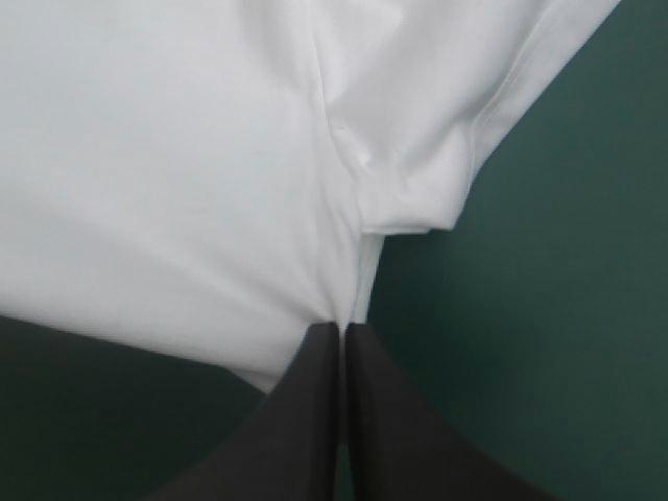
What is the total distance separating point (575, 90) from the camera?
0.657 ft

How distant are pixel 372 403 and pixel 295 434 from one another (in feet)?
0.049

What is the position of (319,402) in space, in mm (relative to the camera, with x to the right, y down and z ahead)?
(-2, 29, 85)

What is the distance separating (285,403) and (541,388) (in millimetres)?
140

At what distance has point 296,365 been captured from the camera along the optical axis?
9.7 centimetres

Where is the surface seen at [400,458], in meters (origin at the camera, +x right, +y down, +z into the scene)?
(0.009, 0.031, 0.068)

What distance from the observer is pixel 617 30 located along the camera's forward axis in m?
0.201

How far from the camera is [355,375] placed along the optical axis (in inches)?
3.80

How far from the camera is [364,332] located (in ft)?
0.368

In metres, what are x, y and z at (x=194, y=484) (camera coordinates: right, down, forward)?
(-0.016, 0.031, 0.062)

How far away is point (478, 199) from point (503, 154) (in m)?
0.020

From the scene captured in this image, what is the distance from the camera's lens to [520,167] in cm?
20.0

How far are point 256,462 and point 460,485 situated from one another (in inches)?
1.01

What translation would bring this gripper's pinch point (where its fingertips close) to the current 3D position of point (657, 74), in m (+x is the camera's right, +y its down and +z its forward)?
(0.122, -0.090, 0.075)

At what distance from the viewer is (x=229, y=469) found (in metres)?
0.066

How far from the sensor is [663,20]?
0.199m

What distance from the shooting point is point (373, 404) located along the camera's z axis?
0.084m
